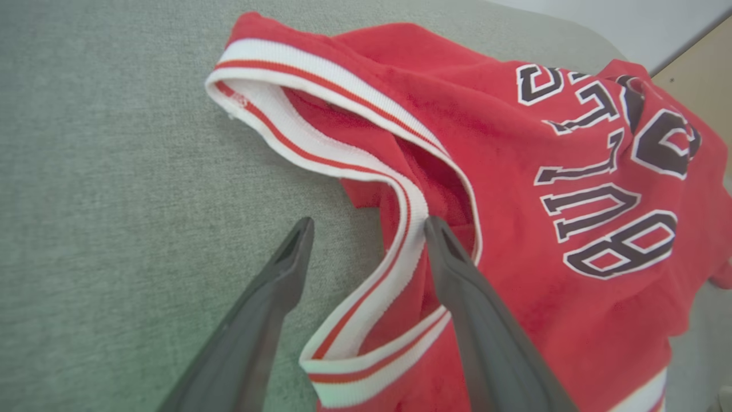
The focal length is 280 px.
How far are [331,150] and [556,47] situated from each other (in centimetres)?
38.3

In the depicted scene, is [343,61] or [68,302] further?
[343,61]

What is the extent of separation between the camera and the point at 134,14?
0.470 ft

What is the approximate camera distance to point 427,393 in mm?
105

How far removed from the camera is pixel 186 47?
14.3 centimetres

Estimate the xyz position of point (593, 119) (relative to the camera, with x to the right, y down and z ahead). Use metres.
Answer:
(0.134, -0.057, 0.156)

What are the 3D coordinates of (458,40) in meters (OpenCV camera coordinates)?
(0.086, -0.165, 0.252)

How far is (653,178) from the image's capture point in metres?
0.15

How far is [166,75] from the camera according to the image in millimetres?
131

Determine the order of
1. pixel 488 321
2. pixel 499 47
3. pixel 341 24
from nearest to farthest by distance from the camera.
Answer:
pixel 488 321
pixel 341 24
pixel 499 47

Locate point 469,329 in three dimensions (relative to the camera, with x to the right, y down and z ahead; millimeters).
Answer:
(26, 28, 68)

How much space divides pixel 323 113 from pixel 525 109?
11.2 centimetres

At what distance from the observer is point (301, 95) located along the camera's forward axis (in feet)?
0.39

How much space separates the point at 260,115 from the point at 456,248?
0.09 metres

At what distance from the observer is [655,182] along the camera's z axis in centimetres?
15.2

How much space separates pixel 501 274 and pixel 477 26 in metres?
0.28

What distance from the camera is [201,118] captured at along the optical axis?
12.7cm

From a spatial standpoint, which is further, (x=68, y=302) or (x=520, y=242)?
(x=520, y=242)

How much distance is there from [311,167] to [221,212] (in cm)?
4.2

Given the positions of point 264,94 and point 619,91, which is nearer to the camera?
point 264,94

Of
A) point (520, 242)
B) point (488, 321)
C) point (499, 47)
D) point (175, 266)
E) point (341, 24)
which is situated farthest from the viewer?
point (499, 47)

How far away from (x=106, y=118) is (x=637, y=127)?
11.32 inches

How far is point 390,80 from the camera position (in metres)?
0.13
